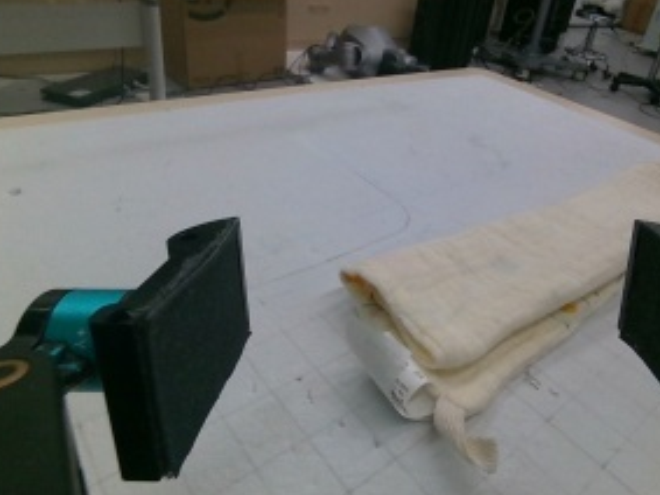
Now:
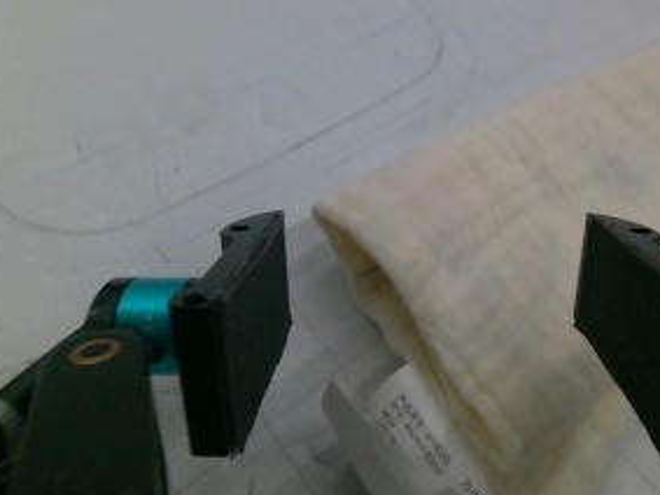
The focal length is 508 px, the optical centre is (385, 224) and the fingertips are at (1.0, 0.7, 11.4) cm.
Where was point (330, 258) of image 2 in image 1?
[349, 303]
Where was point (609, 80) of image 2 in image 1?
[500, 224]
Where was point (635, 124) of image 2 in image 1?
[514, 242]
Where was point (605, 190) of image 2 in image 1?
[495, 269]
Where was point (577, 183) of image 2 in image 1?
[479, 267]
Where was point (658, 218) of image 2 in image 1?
[523, 278]
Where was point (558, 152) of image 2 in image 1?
[469, 253]
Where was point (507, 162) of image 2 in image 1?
[440, 256]
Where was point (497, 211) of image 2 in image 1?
[434, 274]
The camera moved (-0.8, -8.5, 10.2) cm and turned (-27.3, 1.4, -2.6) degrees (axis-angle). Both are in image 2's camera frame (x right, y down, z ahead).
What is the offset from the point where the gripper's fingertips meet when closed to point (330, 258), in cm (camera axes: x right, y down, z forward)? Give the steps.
In image 1: (349, 303)
Lens distortion: small
With the camera's turn undone = (349, 303) rotated by (27.3, -1.4, 2.6) degrees = (337, 52)
Disparity in y = 52 − 258 = -206 px
Pixels from centre = 52 − 224 = -172 px
Depth = (focal length × move down − pixels from centre × move ahead) / disparity = (508 × (-8.5) − (-172) × 10.2) / (-206) = (-4318 − (-1754.4)) / (-206) = -2563.6 / (-206) = 12.4 cm
Right of the camera = (x − centre x) × depth / focal length = (330 − 385) × 12.4 / 508 = -1.3 cm
Down from the camera = (y − centre y) × depth / focal length = (258 − 224) × 12.4 / 508 = 0.8 cm
From the fingertips = (right, down, depth) − fingertips = (-1.3, 0.8, 12.4) − (1.0, 0.7, 11.4) = (-2.3, 0.1, 1.0) cm
Between the fingers? maybe
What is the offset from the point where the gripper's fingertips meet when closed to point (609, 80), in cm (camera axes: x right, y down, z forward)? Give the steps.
In image 1: (500, 224)
Lens distortion: small
With the camera's turn undone = (500, 224) rotated by (27.3, -1.4, 2.6) degrees = (506, -31)
Disparity in y = -31 − 80 = -111 px
Pixels from centre = -31 − 224 = -255 px
Depth = (focal length × move down − pixels from centre × move ahead) / disparity = (508 × (-8.5) − (-255) × 10.2) / (-111) = (-4318 − (-2601)) / (-111) = -1717 / (-111) = 15.5 cm
Right of the camera = (x − centre x) × depth / focal length = (609 − 385) × 15.5 / 508 = 6.8 cm
Down from the camera = (y − centre y) × depth / focal length = (80 − 224) × 15.5 / 508 = -4.4 cm
From the fingertips = (right, down, depth) − fingertips = (6.8, -4.4, 15.5) − (1.0, 0.7, 11.4) = (5.8, -5.1, 4.1) cm
Between the fingers? no
